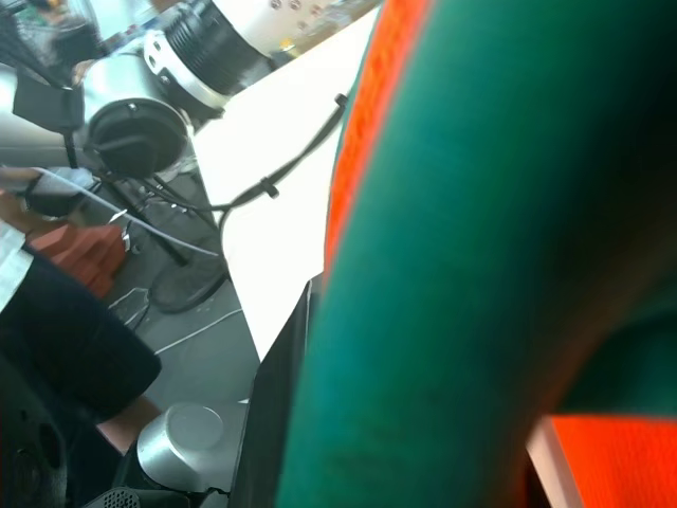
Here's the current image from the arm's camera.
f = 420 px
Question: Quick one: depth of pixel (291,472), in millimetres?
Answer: 61

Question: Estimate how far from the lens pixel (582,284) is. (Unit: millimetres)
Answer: 55

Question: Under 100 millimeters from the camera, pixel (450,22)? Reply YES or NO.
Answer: YES

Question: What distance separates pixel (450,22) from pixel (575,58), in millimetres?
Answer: 15

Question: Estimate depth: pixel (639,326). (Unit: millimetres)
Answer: 61

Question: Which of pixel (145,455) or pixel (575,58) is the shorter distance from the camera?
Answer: pixel (575,58)

